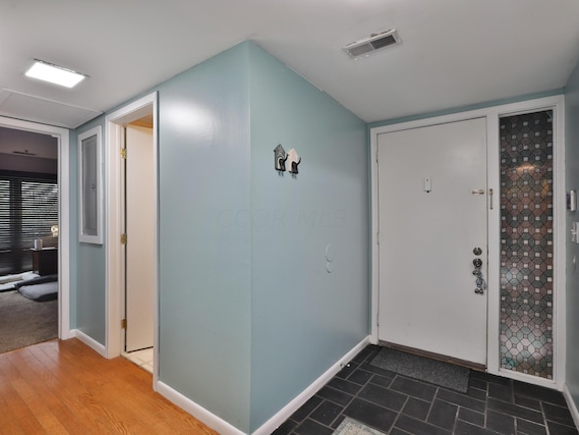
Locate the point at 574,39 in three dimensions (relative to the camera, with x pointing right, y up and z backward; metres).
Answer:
(1.64, 1.02, -1.84)

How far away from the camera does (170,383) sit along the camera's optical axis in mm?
2296

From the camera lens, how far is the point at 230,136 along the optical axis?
6.24 ft

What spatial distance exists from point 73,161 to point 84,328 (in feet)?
6.02

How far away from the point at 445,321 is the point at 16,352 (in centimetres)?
420

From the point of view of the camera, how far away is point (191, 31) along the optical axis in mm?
1711

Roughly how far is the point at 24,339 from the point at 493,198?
4.93m

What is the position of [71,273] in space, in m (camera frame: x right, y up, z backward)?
(-2.42, -0.62, -3.40)

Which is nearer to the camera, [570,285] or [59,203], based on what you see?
[570,285]

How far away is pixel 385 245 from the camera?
10.8 feet

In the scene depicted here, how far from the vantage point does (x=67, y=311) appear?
338 centimetres

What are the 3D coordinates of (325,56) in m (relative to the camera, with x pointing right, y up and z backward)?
(0.23, 1.04, -2.02)

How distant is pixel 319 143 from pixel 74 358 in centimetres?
304

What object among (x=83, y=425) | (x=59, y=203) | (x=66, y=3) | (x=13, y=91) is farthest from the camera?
(x=59, y=203)

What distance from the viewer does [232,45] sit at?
1863mm

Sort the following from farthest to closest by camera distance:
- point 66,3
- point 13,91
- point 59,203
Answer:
point 59,203, point 13,91, point 66,3

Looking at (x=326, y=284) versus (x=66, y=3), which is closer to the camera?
(x=66, y=3)

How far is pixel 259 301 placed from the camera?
1893 mm

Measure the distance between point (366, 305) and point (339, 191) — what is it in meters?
1.33

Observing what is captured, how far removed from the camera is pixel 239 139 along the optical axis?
1.85 meters

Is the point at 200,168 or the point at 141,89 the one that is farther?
the point at 141,89

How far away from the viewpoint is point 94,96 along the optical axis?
8.41 feet

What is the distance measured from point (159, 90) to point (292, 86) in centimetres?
104
